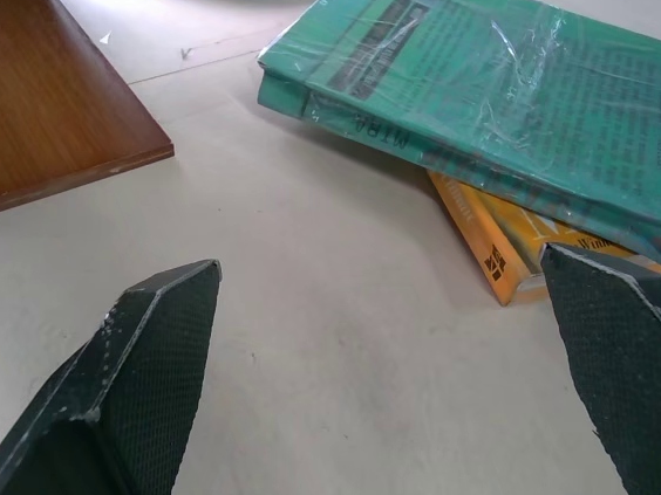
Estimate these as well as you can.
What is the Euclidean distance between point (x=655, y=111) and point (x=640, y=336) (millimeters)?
220
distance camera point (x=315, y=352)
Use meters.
0.169
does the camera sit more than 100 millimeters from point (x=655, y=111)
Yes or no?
Yes
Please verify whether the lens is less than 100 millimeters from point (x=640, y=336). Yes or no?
Yes
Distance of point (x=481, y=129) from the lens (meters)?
0.211
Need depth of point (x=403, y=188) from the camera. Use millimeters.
230
